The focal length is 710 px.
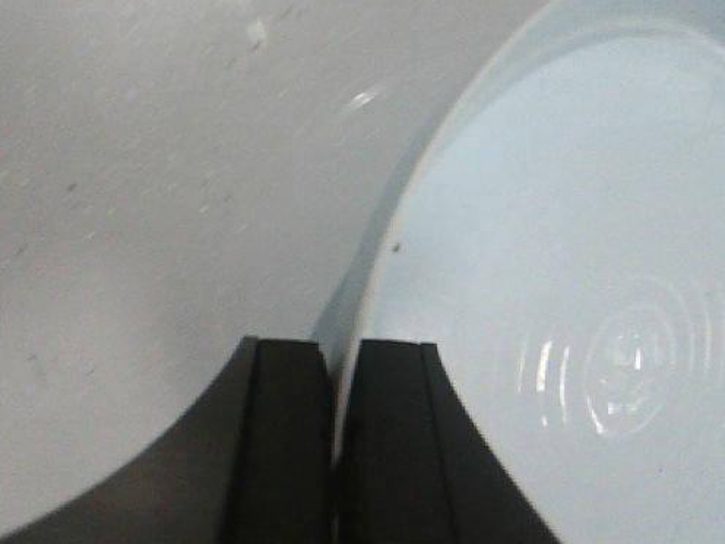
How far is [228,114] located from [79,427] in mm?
79

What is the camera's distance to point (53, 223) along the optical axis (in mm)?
159

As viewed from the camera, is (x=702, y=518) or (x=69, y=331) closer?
(x=69, y=331)

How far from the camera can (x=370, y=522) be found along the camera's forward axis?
0.076 meters

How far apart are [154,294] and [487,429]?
81mm

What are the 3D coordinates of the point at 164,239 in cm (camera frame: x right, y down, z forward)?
(-4.6, -0.8, 16.5)

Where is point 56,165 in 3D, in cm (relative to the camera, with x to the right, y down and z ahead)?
(-6.8, -2.4, 15.8)

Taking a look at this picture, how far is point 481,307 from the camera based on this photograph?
0.508 ft

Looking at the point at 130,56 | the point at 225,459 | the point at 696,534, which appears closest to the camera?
the point at 225,459

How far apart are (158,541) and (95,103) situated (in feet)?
0.388

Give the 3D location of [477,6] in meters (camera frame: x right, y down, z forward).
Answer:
(0.029, -0.066, 0.177)

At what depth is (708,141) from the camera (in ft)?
0.559

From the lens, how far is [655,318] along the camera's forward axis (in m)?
0.175

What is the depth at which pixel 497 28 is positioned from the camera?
0.179 metres

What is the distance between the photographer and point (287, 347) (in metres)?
0.113

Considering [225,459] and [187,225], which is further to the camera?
[187,225]

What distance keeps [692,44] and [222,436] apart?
138mm

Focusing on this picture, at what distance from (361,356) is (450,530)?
0.039 m

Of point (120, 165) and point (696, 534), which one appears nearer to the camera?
point (120, 165)

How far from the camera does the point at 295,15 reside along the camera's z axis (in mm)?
167

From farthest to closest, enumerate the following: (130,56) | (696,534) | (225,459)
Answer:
(696,534) → (130,56) → (225,459)

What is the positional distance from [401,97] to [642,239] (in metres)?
0.066

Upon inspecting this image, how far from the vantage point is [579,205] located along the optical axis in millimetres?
160
